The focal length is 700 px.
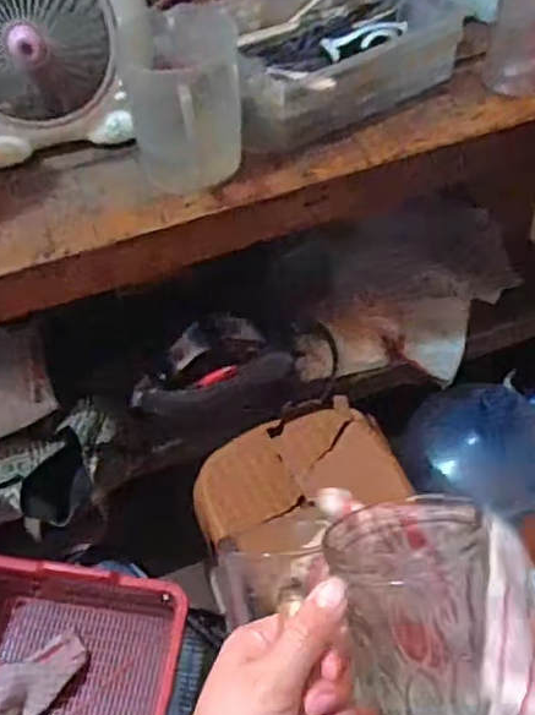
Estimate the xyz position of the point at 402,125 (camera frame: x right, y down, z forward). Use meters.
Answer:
(0.167, -0.281, 0.898)

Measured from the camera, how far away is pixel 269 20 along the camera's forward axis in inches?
36.79

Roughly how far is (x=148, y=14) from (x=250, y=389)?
0.501 metres

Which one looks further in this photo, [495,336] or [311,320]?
[495,336]

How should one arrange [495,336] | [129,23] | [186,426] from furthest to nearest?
[495,336]
[186,426]
[129,23]

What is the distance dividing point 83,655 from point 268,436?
41.2 cm

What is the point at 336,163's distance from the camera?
846 millimetres

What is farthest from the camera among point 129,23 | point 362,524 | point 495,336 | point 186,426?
point 495,336

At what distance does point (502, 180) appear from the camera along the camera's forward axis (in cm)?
122.7

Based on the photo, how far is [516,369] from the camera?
1.342m

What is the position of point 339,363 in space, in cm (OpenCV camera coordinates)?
(12.0, 1.2, 116.1)

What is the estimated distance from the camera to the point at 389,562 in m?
0.354

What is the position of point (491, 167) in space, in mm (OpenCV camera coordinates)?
(381, -317, 1226)

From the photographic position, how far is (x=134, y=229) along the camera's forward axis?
0.791 metres

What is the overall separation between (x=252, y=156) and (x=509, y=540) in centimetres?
64.5

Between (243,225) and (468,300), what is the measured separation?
0.574 m

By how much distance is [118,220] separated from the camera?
80.4 centimetres

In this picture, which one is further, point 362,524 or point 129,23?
point 129,23

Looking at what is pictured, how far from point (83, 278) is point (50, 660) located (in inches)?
21.00

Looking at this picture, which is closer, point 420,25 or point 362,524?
point 362,524

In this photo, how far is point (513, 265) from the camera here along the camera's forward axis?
1263 mm

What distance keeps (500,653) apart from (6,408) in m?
0.855

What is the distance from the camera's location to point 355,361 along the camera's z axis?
1.171 meters
